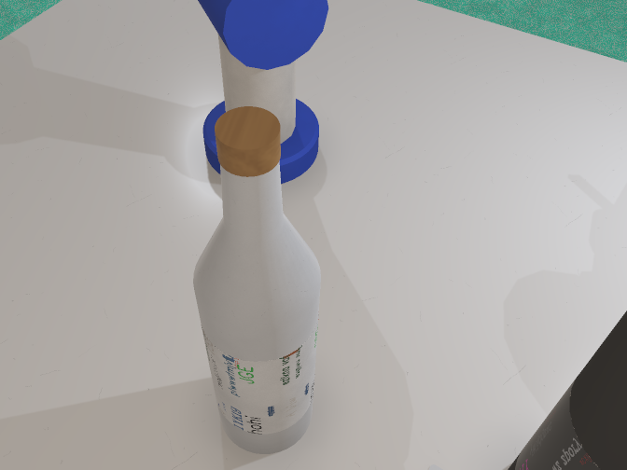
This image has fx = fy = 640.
The straight-line distance between pixel [301, 86] and the bottle near [257, 293] is 50 cm.
Pixel [623, 467] has a depth from the camera of 33 cm.
The camera's distance to the bottle near [257, 293] comes out to 34 cm.
The distance from pixel [256, 422] to pixel [211, 136] is 34 cm.
Pixel [211, 136] has a depth from the camera of 68 cm.
A string stretched from pixel [312, 265] to pixel [227, 51] would measure 30 cm.
Looking through the camera, pixel [301, 86] is about 80 cm away.
Along the optical axis, pixel [227, 51] is offset behind pixel [256, 422] by 14 cm.
